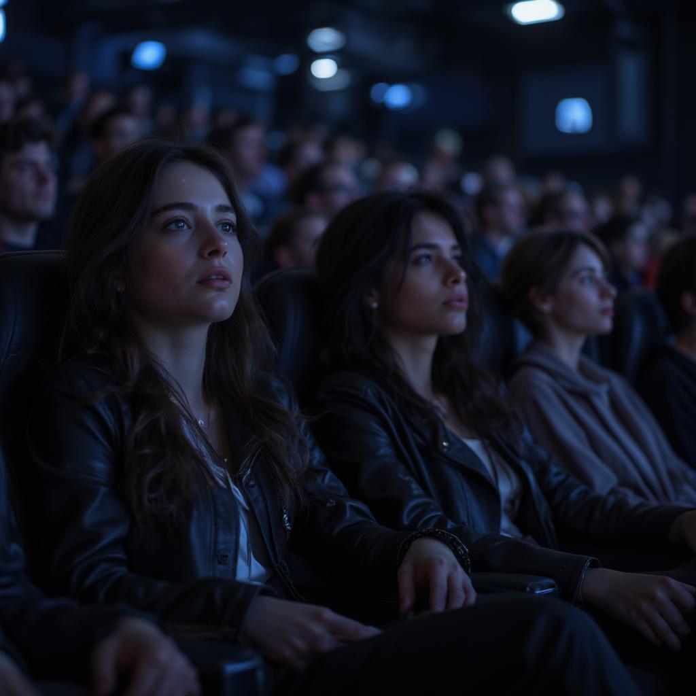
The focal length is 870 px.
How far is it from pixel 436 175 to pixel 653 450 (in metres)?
4.91

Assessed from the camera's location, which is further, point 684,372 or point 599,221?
point 599,221

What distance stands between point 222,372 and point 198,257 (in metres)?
0.25

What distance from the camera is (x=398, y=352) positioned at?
2.06 m

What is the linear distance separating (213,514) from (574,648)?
0.58 metres

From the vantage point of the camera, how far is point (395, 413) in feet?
6.19

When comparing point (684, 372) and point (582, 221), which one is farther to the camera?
point (582, 221)

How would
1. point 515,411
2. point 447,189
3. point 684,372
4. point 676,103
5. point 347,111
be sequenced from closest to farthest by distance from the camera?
point 515,411
point 684,372
point 447,189
point 676,103
point 347,111

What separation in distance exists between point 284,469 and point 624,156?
10.5 meters

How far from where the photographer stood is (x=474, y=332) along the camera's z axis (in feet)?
7.30

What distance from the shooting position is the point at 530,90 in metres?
11.7

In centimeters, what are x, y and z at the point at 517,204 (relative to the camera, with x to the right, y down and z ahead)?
(102, -86, 525)

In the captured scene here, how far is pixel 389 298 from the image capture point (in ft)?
6.64

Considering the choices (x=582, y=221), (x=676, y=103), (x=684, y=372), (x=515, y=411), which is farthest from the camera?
(x=676, y=103)

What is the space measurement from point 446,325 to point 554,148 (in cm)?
1005

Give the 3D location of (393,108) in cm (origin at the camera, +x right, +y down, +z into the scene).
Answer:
(70, -365, 1327)

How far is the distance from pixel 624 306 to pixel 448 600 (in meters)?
1.75

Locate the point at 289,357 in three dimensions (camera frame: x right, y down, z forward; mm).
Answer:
(-129, 22, 1933)

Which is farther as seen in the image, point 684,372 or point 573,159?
point 573,159

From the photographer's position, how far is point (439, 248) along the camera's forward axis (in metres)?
2.04

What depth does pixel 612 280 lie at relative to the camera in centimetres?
399

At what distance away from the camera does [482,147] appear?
12766 mm

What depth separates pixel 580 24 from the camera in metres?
11.0
